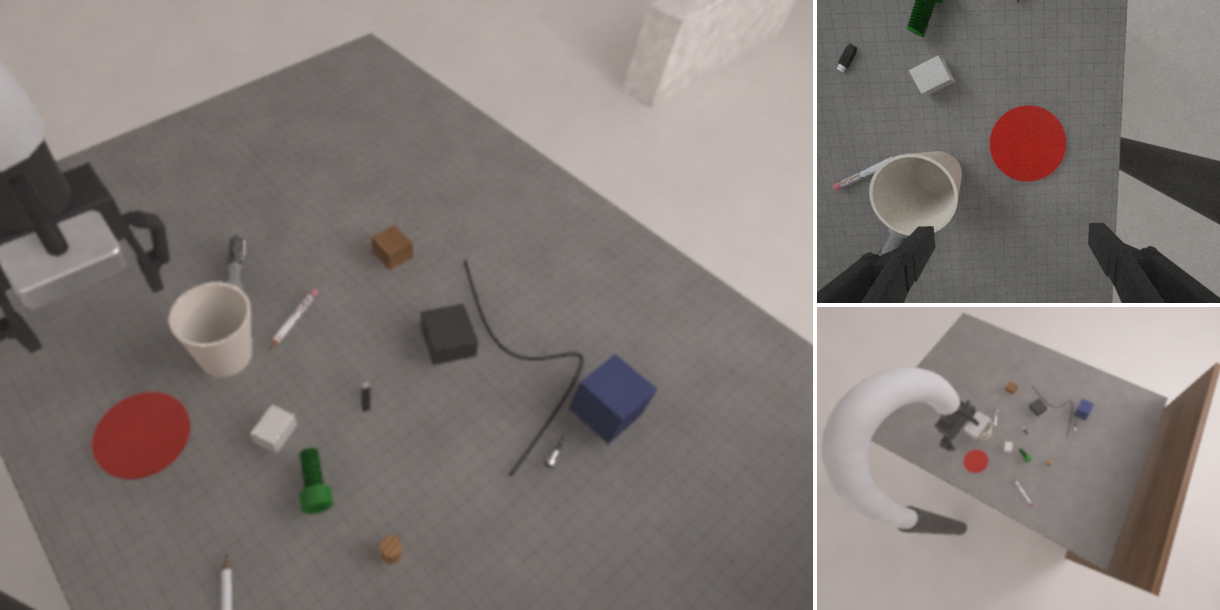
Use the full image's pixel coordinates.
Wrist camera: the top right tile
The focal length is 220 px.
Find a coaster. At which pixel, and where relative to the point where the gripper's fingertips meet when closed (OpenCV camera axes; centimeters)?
(1027,143), offset (1.6, -6.5, 13.8)

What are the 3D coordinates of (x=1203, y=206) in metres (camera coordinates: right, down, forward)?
(0.270, 0.080, 0.326)

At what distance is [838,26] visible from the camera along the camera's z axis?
256 millimetres

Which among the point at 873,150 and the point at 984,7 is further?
the point at 873,150

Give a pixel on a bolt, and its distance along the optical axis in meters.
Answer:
(921,16), 0.238 meters

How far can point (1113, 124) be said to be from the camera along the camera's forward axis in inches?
11.38

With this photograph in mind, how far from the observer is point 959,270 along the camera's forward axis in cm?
31.9

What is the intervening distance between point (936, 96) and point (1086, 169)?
0.214 meters

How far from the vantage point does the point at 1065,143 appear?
0.942 ft

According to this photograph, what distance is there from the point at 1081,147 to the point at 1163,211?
3.818 ft

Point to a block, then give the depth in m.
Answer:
(932,76), 0.249 m

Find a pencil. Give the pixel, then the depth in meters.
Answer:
[858, 176], 0.280 meters

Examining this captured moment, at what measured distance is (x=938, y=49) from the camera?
0.868 feet

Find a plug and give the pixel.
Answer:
(846, 57)

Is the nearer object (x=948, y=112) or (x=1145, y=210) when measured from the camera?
(x=948, y=112)

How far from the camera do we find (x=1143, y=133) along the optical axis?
3.604 feet

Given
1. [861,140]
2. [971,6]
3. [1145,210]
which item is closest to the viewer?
[971,6]

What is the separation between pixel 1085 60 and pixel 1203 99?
3.772 ft

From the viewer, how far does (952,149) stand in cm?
28.7

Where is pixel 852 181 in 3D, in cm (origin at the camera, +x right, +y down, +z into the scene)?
(-20.8, 3.7, 28.1)

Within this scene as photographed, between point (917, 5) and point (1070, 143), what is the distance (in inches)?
9.12

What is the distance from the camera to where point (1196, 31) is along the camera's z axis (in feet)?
3.349

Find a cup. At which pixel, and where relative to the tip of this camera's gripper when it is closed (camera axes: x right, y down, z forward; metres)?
[916, 191], offset (-0.122, -0.007, 0.128)
